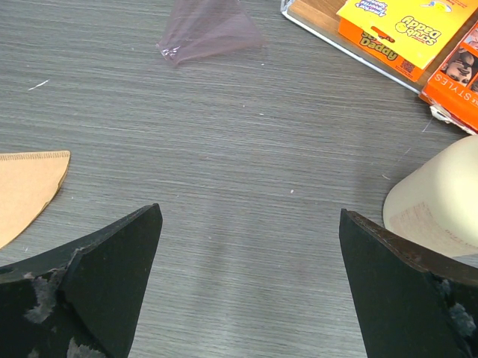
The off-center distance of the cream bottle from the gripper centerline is 139 mm right.
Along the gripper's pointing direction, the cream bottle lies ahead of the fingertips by 32 mm.
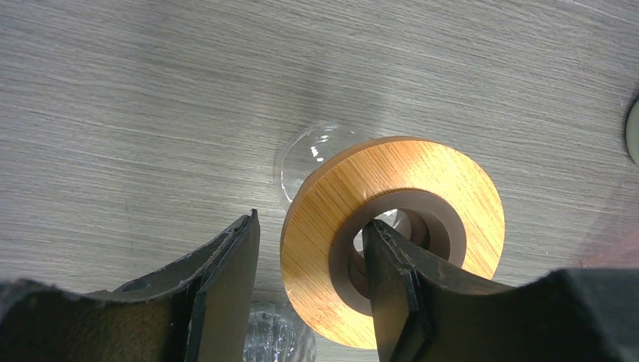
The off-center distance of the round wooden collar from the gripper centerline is 37 mm right.
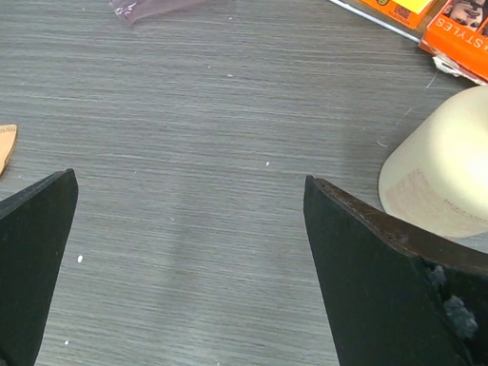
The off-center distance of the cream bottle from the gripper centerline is 153 mm right.
